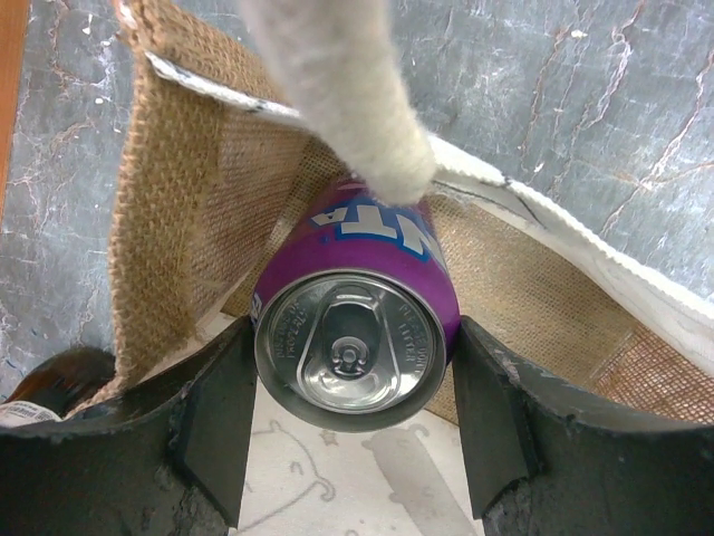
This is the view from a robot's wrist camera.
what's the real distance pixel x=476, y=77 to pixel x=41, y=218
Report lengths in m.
approx. 0.242 m

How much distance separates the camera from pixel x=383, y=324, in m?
approx. 0.116 m

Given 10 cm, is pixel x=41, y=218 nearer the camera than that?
no

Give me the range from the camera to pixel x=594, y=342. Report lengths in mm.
approx. 235 mm

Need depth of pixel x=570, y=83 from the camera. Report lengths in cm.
approx. 19.9 cm

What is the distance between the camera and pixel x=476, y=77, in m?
approx. 0.201 m

